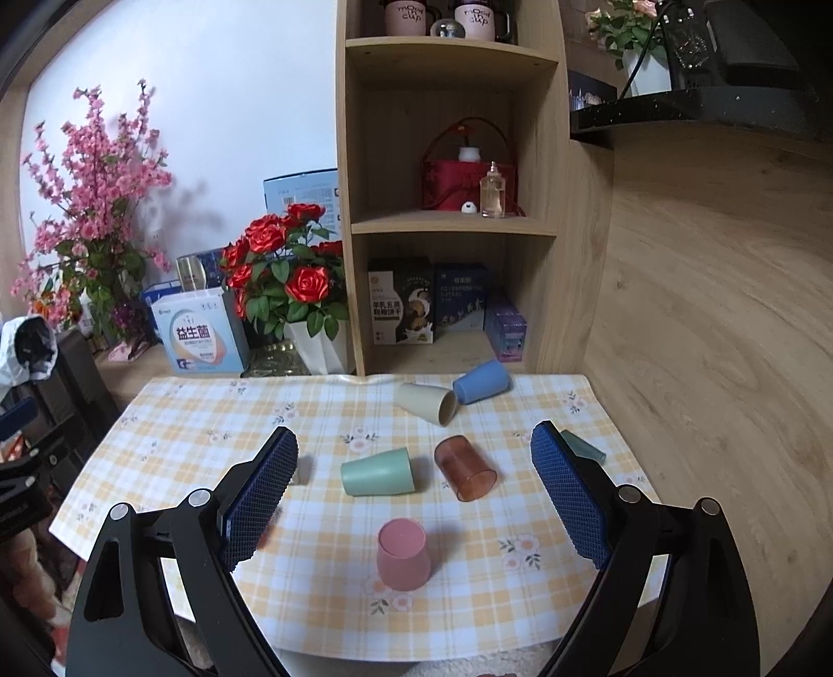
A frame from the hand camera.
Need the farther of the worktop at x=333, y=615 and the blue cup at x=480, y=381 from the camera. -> blue cup
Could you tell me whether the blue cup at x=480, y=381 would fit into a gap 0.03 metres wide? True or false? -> False.
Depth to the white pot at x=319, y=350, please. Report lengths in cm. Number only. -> 70
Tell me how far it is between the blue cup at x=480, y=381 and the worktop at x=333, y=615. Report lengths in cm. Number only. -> 51
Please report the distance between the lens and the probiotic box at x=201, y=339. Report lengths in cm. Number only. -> 76
